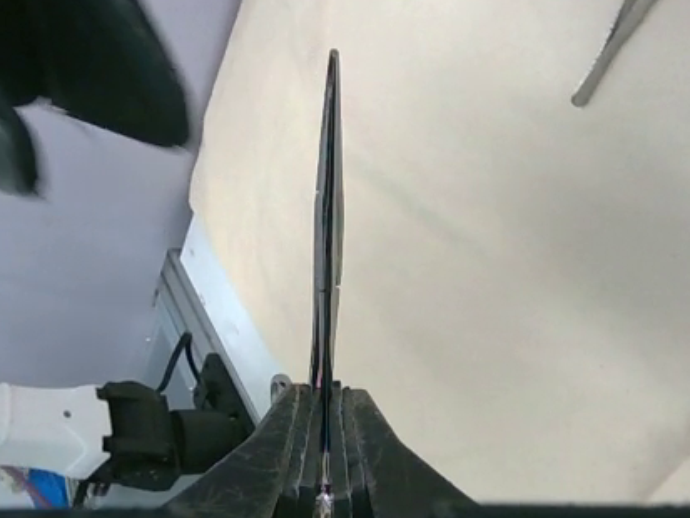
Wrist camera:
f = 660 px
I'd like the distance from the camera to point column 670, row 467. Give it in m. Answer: 0.285 m
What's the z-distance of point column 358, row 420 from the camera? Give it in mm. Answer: 112 mm
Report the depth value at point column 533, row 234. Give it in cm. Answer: 36.5 cm
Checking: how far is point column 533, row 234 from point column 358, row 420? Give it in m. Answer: 0.276 m
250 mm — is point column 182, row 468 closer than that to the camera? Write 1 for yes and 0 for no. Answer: 0
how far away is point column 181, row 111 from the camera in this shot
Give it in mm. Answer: 129 mm
